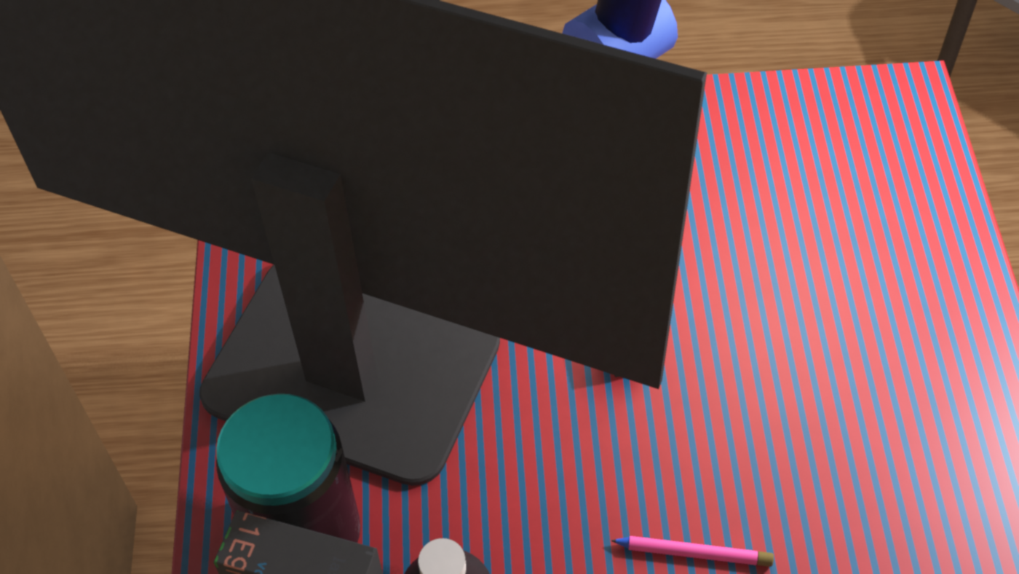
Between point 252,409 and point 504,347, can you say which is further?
point 504,347

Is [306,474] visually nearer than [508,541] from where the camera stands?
Yes

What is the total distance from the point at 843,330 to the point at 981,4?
167.9cm

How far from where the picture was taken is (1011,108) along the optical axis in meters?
2.503

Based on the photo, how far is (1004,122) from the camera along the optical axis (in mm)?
2485

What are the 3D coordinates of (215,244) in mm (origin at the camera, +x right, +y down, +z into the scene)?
(-231, -33, 1091)

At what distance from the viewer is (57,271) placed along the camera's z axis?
2334mm

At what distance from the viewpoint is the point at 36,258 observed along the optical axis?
2.350m

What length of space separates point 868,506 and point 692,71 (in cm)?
49.5

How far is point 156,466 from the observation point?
83.62 inches

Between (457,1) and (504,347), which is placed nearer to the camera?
(504,347)

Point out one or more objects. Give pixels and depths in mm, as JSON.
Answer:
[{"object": "monitor", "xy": [375, 189], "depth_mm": 945}, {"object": "pen", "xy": [696, 551], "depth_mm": 1073}]

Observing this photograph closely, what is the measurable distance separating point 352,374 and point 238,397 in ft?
0.352

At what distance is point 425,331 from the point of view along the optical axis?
1191 mm

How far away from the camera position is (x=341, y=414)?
45.13 inches

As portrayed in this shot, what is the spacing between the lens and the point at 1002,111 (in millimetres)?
2498

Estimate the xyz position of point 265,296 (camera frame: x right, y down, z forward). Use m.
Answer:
(-0.213, 0.009, 1.214)

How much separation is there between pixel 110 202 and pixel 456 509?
1.202 feet
